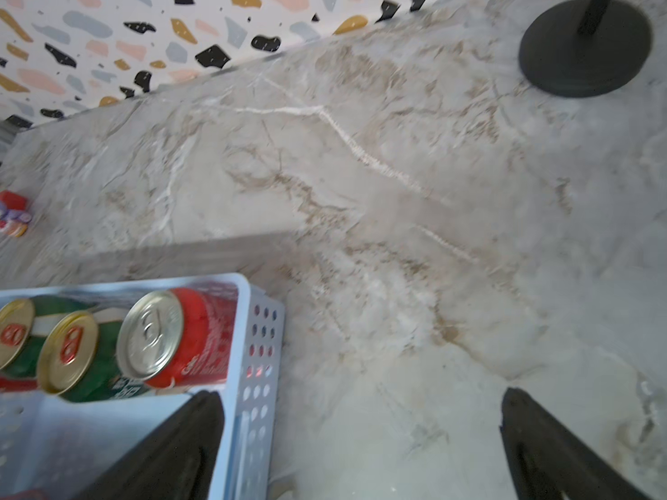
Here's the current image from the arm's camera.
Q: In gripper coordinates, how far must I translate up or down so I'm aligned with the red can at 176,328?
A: The up/down move of the end effector in its own frame that lines it up with the red can at 176,328 is 5.4 cm down.
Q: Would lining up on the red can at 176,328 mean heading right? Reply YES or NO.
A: NO.
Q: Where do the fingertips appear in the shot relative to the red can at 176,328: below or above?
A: In the shot, the fingertips are below the red can at 176,328.
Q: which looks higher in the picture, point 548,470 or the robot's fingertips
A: The robot's fingertips are higher in the picture.
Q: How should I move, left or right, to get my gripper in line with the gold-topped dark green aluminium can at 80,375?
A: Confirmed: left.
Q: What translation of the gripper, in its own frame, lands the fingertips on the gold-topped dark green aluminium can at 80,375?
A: It's 19.7 cm left, 9.0 cm down and 8.3 cm forward.
